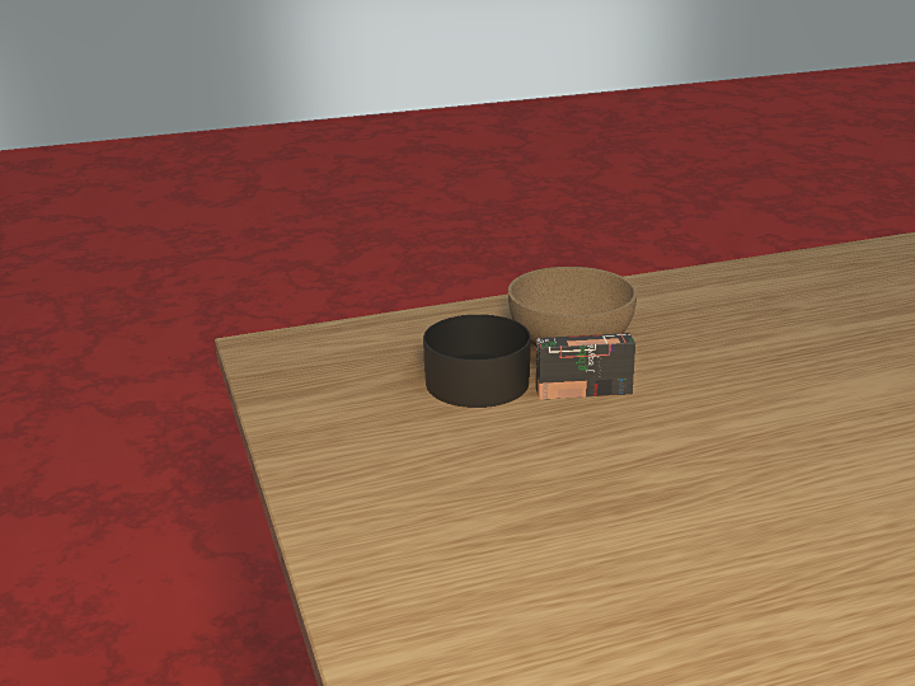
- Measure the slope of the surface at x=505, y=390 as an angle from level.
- 88 degrees
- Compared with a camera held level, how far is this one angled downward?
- 26 degrees
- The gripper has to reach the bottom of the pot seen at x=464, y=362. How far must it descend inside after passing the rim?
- 2 inches
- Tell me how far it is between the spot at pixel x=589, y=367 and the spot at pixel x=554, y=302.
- 7 inches
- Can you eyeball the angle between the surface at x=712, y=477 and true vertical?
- 90 degrees
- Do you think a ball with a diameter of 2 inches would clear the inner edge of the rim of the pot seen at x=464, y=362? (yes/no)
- yes
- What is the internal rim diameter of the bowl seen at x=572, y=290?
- 5 inches
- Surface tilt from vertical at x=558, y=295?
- 23 degrees
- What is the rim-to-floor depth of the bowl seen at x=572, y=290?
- 3 inches
